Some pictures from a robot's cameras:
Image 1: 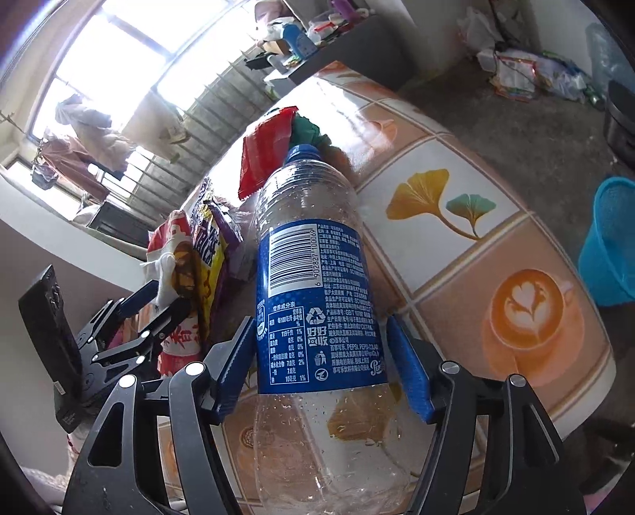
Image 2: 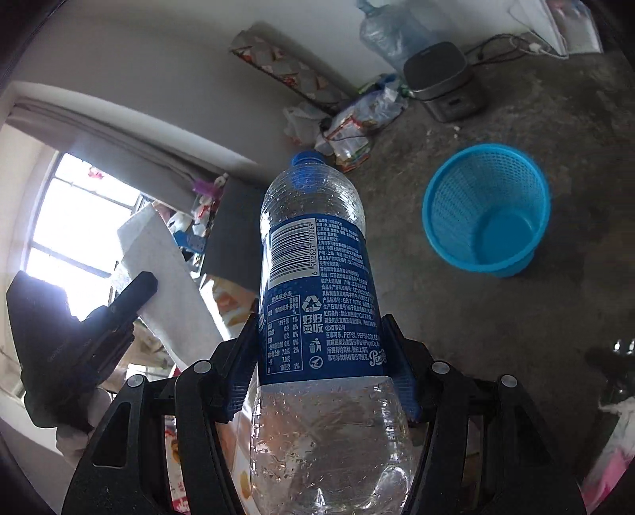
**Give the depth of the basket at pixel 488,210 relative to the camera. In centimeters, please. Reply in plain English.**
Estimated at 51 cm.

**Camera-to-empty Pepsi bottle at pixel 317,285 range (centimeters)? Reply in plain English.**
The depth is 9 cm.

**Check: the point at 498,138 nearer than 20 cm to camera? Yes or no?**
No

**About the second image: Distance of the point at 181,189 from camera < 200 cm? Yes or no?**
Yes

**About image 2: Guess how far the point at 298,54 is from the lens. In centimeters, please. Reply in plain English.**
Approximately 96 cm.

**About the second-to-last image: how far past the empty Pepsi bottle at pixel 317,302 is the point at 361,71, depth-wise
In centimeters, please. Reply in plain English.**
Roughly 74 cm.

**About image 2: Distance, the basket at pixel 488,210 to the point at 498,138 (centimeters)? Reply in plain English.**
I get 26 cm.

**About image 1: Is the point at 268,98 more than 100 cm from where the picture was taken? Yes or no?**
Yes

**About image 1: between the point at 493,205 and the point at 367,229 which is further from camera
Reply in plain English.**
The point at 367,229, I'd say.

